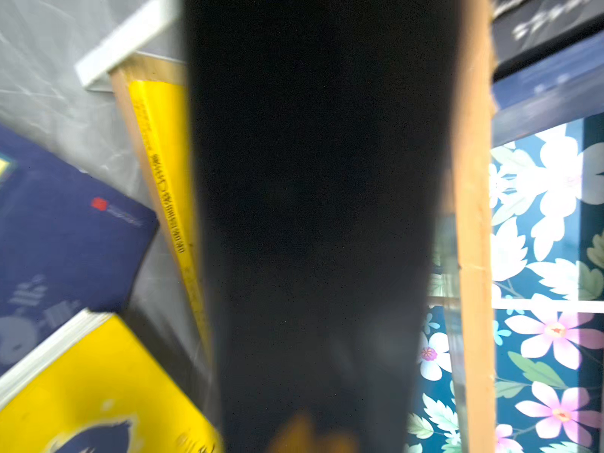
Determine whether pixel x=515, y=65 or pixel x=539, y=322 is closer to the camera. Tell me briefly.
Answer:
It looks like pixel x=515, y=65 is nearer.
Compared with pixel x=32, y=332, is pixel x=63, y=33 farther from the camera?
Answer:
yes
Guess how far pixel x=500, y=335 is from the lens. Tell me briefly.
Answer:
The depth is 38.0 cm.
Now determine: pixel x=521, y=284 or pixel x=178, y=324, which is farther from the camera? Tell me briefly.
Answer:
It's pixel x=521, y=284.
